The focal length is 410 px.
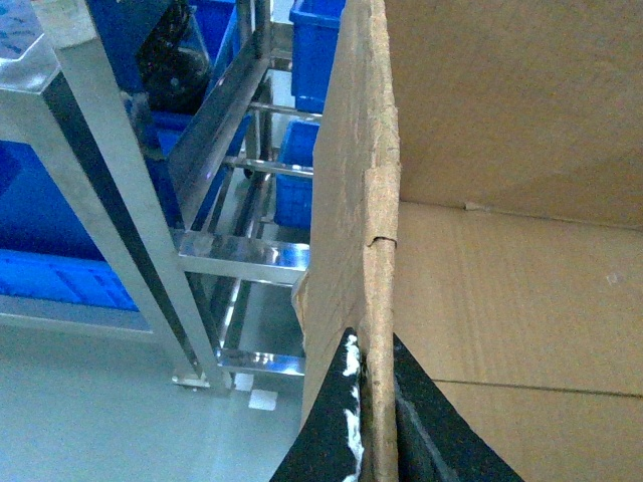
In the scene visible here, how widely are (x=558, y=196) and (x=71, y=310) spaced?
0.745 m

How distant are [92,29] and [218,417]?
828 mm

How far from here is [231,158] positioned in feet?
2.284

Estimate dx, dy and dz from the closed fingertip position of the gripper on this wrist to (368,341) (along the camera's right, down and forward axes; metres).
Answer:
(-0.001, -0.004, -0.019)

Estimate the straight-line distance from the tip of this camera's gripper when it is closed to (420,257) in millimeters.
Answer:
223

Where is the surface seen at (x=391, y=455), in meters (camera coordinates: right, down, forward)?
(0.011, 0.037, 0.073)

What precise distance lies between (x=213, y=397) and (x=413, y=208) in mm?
779

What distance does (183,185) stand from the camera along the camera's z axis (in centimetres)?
57.5

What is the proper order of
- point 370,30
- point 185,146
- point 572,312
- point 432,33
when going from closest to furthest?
point 370,30
point 432,33
point 572,312
point 185,146

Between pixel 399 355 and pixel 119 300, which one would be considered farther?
pixel 119 300

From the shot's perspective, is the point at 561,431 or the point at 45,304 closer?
the point at 561,431

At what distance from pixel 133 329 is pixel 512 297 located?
2.036 ft

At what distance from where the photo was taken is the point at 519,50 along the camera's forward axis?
21.3cm

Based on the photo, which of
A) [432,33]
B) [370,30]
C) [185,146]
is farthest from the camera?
[185,146]

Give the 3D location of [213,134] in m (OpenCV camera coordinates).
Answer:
(-0.205, -0.203, 0.713)

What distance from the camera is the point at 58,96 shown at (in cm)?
31.2

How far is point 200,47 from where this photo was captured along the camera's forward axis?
0.887m

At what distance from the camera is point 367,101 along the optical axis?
113 millimetres

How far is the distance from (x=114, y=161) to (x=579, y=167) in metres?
0.372

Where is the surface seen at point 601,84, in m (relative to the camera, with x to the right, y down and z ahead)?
(0.154, -0.094, 0.232)

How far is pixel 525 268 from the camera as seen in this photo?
32.2 centimetres

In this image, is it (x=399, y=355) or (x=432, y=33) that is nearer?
(x=399, y=355)

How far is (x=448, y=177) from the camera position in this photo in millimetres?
312

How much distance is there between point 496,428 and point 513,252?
13.8 cm

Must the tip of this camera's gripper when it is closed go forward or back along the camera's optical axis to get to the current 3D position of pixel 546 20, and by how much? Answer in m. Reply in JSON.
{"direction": "forward", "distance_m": 0.099}

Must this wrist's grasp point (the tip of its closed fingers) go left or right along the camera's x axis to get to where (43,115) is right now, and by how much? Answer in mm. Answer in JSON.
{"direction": "left", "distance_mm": 225}

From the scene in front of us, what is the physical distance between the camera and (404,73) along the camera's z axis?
22.8cm
